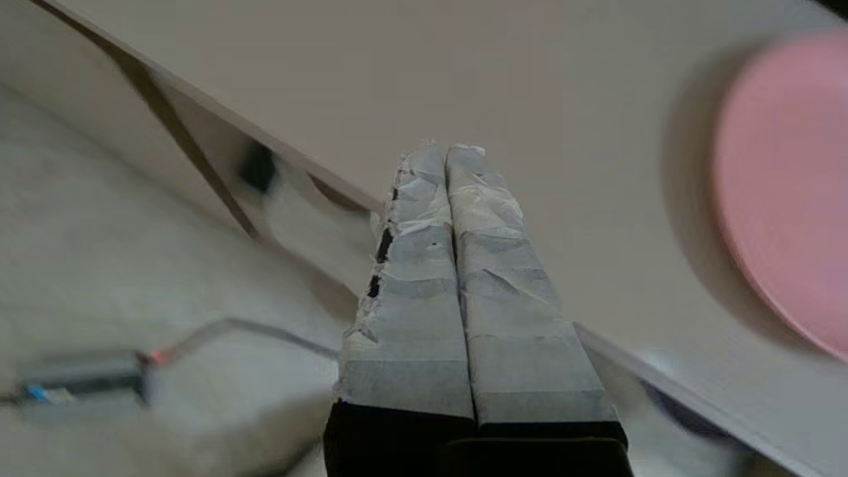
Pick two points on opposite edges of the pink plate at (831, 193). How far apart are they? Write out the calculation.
Actual size ≈ 18.9 cm
Edges: (831, 34), (831, 351)
Size in the image = 351 − 34 = 317 px
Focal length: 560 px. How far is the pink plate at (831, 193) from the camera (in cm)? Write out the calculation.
Depth = focal length × actual size / size in the image = 560 × 18.9 / 317 = 33.4 cm
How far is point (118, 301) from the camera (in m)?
1.107
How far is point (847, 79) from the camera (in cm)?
35.7
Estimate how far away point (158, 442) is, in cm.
106.4
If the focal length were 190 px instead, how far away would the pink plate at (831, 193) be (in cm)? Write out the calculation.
Depth = focal length × actual size / size in the image = 190 × 18.9 / 317 = 11.3 cm
